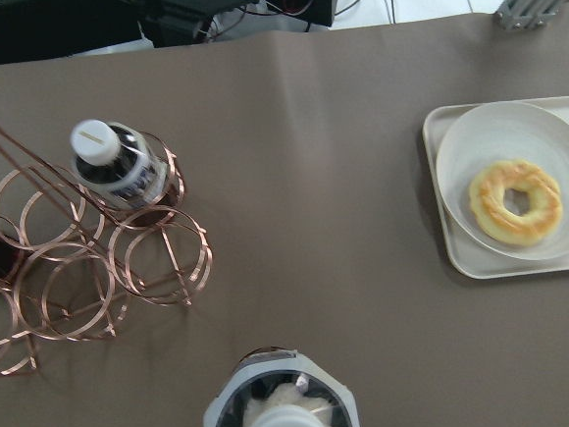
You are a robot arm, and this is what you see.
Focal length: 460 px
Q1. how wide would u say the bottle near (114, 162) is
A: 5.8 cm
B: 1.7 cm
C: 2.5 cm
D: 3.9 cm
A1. A

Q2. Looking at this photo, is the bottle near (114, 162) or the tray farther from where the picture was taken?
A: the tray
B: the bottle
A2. A

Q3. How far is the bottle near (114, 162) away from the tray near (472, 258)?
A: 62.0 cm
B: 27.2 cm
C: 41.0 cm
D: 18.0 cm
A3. C

